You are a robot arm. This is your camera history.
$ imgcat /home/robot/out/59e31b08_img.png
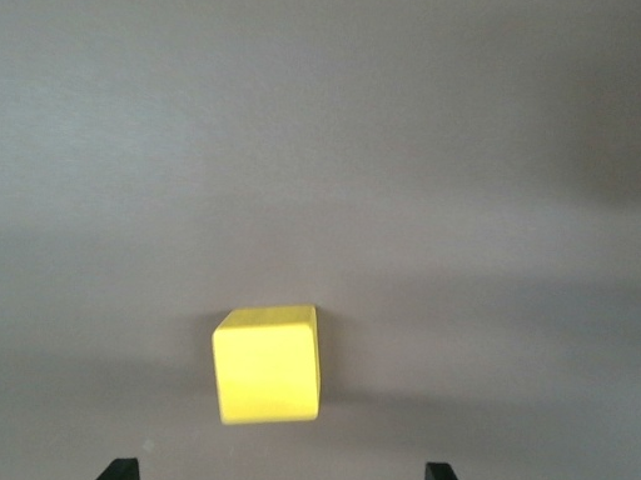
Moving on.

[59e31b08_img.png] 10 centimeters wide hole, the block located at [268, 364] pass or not yes
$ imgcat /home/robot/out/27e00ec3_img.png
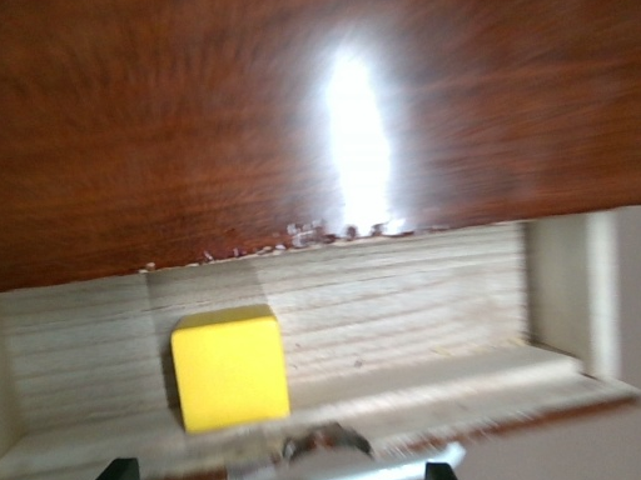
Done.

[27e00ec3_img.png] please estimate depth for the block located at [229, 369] The camera sees the block located at [229, 369] at a depth of 23.4 centimeters.
